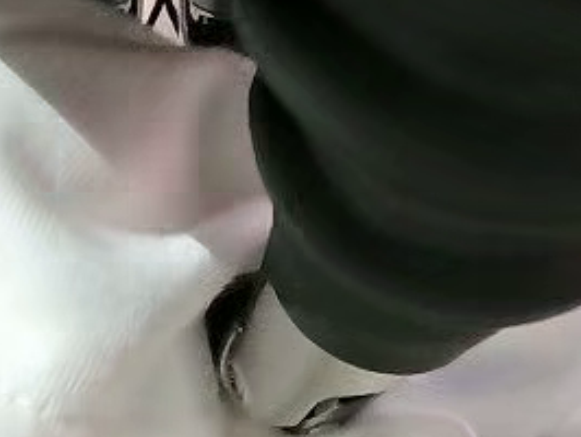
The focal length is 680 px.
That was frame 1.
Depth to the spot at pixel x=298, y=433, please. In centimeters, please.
It's 9.7 cm away.

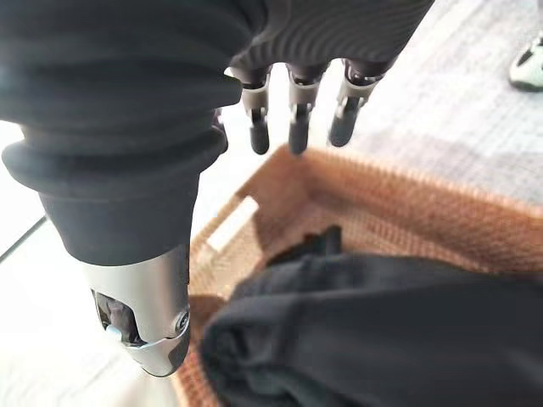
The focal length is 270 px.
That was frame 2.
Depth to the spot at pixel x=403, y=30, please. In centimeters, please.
8.8 cm, roughly.

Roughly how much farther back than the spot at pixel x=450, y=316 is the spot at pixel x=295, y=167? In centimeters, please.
That's about 20.6 cm.

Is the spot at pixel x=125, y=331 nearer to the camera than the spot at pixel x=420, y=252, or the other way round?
The spot at pixel x=125, y=331 is closer to the camera.

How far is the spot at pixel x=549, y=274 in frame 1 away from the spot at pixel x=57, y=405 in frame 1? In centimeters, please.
approx 4.6 cm

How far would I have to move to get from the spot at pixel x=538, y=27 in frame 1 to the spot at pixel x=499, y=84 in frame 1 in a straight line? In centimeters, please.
Best guess: 0.4 cm.

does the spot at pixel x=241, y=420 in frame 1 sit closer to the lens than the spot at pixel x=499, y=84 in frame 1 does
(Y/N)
N

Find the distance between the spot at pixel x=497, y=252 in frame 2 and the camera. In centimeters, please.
It's roughly 26.2 cm from the lens.

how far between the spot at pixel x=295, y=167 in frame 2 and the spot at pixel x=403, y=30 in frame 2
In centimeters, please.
About 29.5 cm.

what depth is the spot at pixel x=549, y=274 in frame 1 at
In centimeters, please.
About 6.3 cm.

